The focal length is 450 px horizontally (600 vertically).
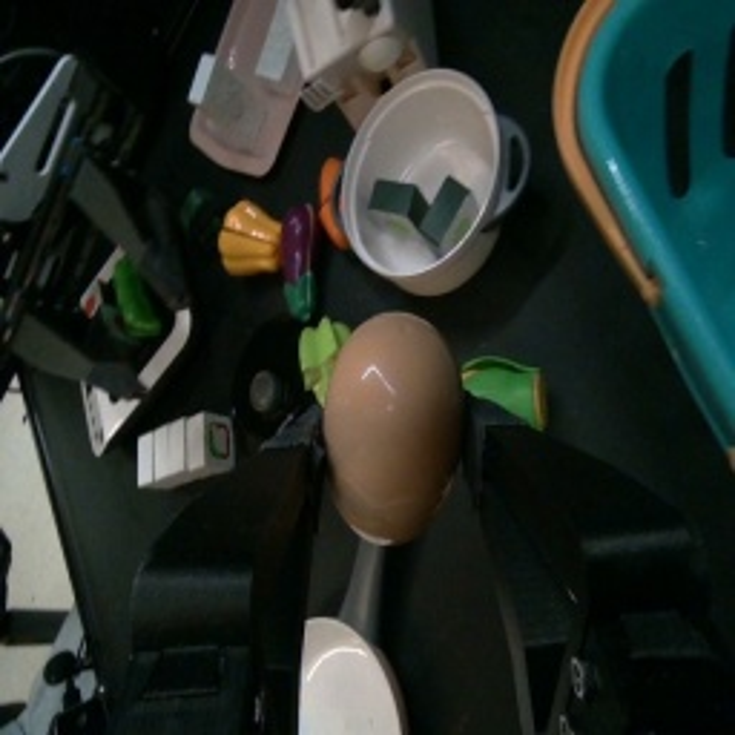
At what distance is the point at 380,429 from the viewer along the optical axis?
11.3cm

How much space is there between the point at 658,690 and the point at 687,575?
0.01 metres

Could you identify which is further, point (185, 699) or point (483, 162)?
point (483, 162)

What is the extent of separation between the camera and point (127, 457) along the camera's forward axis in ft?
1.68

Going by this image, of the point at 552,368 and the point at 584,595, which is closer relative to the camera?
the point at 584,595

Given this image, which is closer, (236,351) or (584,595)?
(584,595)

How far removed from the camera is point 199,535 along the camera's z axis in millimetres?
80

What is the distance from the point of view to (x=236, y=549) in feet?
0.25

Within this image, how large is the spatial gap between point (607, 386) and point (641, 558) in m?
0.25

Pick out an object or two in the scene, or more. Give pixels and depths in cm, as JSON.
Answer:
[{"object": "tan egg", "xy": [391, 423], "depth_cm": 11.2}]

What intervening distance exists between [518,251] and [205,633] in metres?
0.31

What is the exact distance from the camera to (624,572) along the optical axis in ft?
0.23

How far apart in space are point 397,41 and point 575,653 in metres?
0.34

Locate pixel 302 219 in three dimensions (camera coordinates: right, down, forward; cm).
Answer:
(-6.2, -10.1, 41.7)

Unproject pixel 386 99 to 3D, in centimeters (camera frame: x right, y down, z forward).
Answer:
(1.3, -15.5, 34.9)

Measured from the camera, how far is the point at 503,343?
0.33 m

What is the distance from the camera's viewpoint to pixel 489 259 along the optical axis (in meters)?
0.35

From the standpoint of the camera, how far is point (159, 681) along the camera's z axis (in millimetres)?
68
